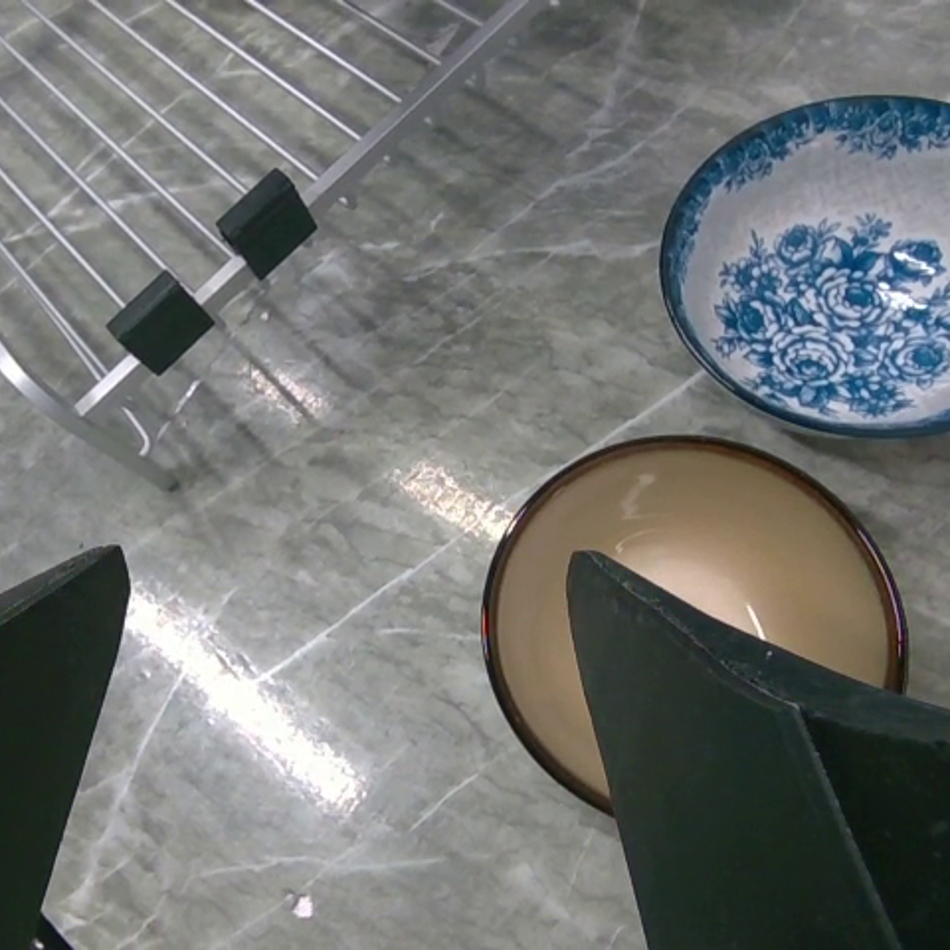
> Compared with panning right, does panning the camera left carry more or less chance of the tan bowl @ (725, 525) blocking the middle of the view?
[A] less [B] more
[A]
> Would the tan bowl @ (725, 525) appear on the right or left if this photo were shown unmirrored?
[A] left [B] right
[B]
